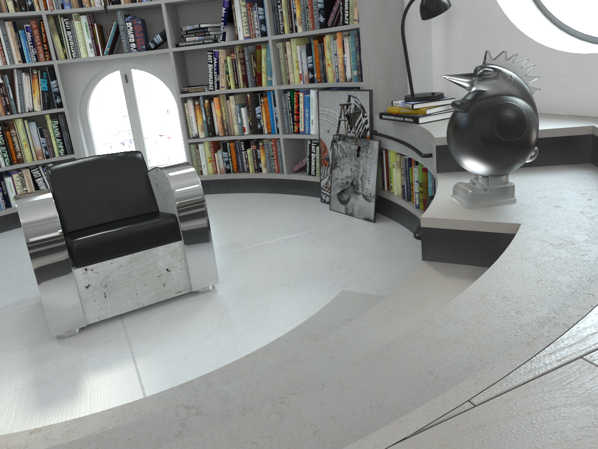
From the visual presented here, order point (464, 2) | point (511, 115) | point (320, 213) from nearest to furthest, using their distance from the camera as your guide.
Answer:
1. point (511, 115)
2. point (464, 2)
3. point (320, 213)

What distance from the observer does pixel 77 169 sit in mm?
2787

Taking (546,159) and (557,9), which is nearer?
(546,159)

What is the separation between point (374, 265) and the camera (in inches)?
111

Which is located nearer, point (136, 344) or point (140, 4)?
point (136, 344)

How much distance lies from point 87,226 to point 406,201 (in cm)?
188

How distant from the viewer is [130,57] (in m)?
4.66

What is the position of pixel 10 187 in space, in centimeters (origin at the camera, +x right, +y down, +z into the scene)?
(-235, -17, 421)

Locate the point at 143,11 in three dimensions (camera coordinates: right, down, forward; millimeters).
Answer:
(-1363, -1724, 4535)

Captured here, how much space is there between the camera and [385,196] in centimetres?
352

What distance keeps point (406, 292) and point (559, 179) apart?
0.96m

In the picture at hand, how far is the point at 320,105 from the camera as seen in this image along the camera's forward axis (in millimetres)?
3853

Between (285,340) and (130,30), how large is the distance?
3.40 m

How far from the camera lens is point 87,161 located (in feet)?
9.30

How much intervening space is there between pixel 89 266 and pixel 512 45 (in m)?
2.51

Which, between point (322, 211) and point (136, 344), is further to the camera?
point (322, 211)

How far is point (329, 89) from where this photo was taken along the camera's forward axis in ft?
12.7

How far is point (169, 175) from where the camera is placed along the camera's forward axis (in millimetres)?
2561

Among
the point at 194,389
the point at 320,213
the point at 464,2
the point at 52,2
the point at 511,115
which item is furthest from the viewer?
the point at 52,2

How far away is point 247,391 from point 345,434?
1.57ft

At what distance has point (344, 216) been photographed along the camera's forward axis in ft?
12.1

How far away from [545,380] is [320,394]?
1.42 ft

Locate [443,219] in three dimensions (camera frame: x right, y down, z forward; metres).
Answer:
(0.52, 0.04, 1.87)
